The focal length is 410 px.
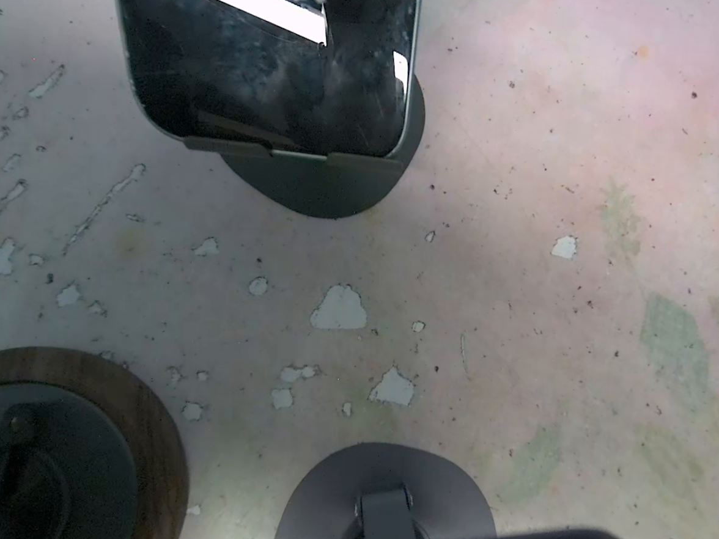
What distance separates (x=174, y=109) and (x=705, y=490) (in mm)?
232

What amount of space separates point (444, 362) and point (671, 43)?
191mm

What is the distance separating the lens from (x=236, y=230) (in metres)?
0.172

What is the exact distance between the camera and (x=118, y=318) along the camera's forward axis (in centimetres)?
16.3

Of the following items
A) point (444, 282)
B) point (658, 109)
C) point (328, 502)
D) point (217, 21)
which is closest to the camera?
point (217, 21)

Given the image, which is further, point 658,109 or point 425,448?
point 658,109

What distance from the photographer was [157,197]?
6.90 inches

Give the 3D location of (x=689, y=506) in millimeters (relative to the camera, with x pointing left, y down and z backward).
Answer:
(-140, 93, -144)

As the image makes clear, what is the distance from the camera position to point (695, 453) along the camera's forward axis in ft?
0.489

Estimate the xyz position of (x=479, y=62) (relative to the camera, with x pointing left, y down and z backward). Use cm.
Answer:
(-5.6, -8.6, -19.4)

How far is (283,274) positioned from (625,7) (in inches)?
8.15

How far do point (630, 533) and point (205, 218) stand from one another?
0.207 m

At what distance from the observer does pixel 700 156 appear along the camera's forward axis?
0.607 ft

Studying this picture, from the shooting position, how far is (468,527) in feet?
0.458

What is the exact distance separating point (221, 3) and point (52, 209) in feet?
0.349

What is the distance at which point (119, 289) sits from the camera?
166 millimetres

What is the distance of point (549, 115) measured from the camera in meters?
0.188

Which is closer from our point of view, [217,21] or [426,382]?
[217,21]

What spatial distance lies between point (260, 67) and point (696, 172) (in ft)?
0.648

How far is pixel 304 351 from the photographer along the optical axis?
160 millimetres

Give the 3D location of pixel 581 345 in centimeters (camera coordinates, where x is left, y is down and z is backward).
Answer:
(-9.5, 3.1, -16.1)

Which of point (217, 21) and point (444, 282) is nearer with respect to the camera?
point (217, 21)

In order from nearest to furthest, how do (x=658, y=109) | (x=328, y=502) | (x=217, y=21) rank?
(x=217, y=21)
(x=328, y=502)
(x=658, y=109)
